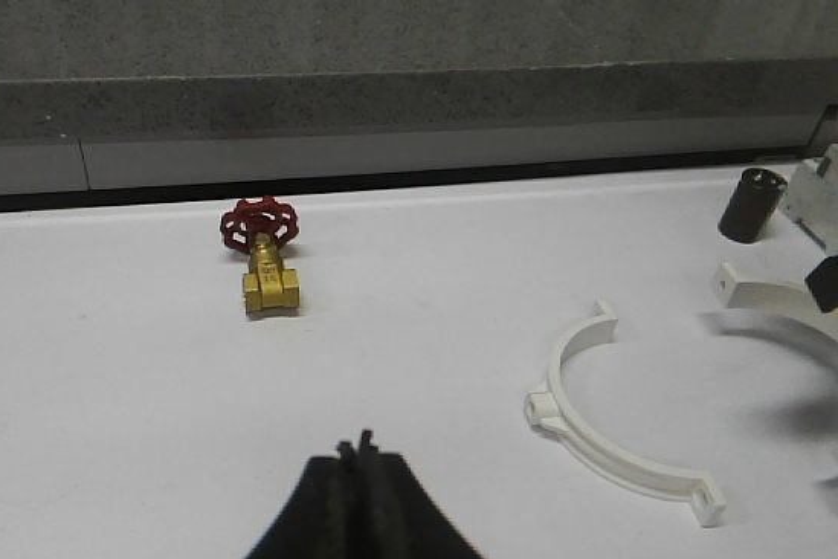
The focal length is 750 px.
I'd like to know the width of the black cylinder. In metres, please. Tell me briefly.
To fit around the black cylinder, the fingers should spread 0.028 m.
